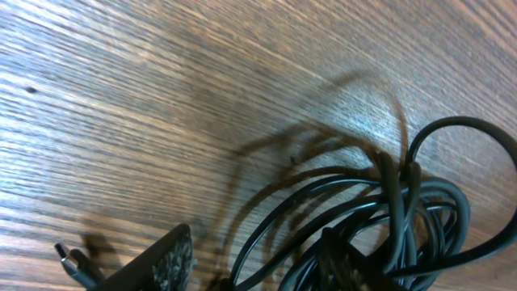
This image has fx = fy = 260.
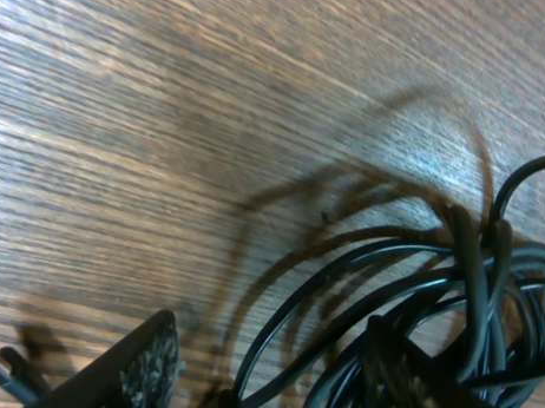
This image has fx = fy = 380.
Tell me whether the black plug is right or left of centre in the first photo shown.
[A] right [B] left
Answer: [B] left
